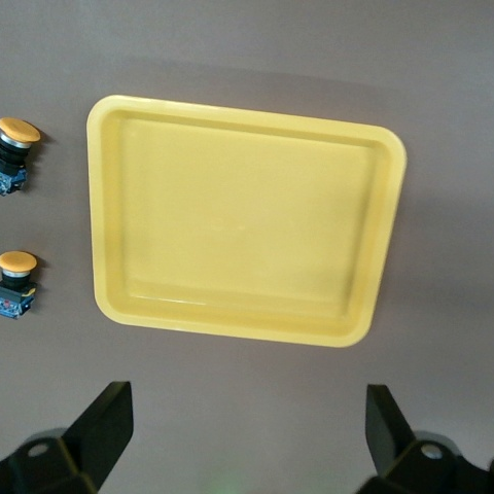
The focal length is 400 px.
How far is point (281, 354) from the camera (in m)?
0.53
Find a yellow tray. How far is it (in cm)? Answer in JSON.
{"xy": [247, 220], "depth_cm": 47.0}
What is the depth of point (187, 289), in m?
0.50
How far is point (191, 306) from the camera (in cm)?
50.6
